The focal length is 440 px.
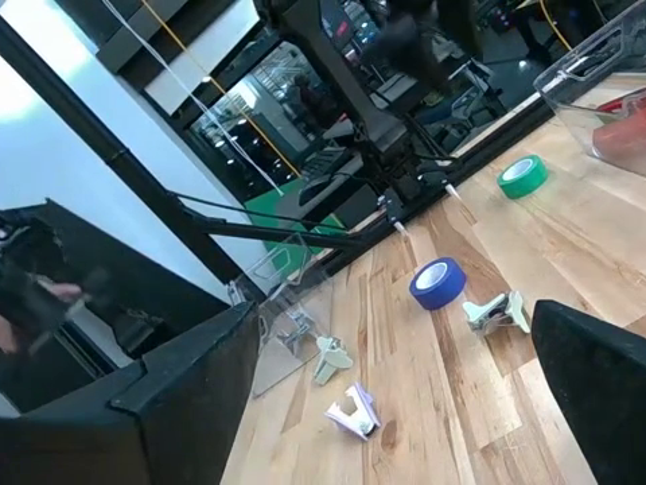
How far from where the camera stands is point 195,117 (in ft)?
11.928

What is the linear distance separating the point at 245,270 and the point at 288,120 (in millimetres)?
2981

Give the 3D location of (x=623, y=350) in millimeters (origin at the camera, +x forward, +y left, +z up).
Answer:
(73, -54, -19)

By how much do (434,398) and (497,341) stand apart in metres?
0.073

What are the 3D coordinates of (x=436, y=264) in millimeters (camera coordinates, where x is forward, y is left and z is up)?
(502, -133, -26)

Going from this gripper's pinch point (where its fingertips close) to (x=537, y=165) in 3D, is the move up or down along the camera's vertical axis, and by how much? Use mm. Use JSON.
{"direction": "up", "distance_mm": 116}

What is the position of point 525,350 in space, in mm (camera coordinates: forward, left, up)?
(337, -162, -87)

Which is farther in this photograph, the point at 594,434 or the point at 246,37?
the point at 246,37

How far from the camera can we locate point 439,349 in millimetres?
417

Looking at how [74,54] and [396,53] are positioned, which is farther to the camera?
[74,54]

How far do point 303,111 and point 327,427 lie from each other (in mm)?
3411

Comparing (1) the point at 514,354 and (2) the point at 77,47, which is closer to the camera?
(1) the point at 514,354

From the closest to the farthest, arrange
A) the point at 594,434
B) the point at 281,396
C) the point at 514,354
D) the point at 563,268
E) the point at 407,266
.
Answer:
1. the point at 594,434
2. the point at 514,354
3. the point at 563,268
4. the point at 281,396
5. the point at 407,266

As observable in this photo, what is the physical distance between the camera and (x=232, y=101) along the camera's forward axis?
11.781ft

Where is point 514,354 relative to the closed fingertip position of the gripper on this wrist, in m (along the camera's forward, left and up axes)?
(0.232, -0.134, -0.072)

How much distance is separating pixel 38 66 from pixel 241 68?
9.913ft

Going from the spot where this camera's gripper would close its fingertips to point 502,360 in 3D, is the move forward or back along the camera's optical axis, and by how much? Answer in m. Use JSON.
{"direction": "forward", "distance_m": 0.238}

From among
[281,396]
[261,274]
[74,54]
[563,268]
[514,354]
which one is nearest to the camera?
[514,354]

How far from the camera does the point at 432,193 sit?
73.1 cm

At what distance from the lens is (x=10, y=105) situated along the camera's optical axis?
10.237 ft

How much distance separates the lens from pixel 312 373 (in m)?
0.560

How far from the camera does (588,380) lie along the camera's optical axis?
81mm

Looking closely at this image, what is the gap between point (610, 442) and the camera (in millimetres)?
76

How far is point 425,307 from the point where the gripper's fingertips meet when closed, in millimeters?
392

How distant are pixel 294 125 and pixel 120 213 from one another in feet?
4.861

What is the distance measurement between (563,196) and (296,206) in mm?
859

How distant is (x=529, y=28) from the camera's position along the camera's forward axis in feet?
10.673
